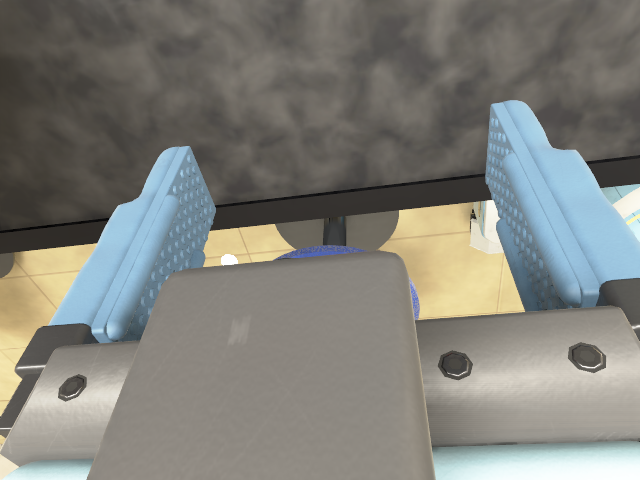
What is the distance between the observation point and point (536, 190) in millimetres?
107

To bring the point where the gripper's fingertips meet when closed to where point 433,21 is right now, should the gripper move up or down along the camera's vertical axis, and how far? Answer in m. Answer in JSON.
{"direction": "up", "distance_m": 0.143}

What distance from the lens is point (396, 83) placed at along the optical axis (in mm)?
395

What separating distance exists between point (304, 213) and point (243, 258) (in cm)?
125.5

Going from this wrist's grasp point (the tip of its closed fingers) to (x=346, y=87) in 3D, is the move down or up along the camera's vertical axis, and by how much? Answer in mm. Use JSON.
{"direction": "up", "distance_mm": 104}

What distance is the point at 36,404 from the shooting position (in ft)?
0.247

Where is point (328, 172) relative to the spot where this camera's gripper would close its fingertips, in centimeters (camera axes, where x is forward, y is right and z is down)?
(30.3, 0.2, -4.0)

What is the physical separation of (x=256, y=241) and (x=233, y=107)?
1.250m

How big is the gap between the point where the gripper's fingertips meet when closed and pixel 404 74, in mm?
267

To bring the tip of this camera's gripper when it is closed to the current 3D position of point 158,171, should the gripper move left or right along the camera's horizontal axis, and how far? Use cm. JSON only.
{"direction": "left", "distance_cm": 5.6}

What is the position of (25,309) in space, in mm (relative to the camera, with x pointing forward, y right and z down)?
(1979, -1249, 295)

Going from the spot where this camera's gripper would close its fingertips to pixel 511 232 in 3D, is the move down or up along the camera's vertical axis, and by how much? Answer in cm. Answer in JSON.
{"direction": "down", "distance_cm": 2.4}

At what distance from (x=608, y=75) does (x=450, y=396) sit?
41.7 centimetres

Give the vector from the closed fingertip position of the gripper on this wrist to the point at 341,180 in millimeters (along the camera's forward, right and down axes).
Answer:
(309, 15, -33)

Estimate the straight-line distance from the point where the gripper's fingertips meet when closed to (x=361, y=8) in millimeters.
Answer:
252

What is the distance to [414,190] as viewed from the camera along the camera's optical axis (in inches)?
18.22

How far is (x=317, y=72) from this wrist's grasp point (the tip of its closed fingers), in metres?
0.262

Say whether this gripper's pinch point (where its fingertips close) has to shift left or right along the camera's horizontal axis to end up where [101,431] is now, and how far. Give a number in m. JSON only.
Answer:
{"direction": "left", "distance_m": 0.039}

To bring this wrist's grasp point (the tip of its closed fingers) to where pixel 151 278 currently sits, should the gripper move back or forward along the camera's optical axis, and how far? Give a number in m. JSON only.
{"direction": "back", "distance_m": 0.035}

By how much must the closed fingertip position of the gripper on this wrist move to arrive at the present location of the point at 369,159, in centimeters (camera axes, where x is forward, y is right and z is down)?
(29.1, 4.1, -5.1)
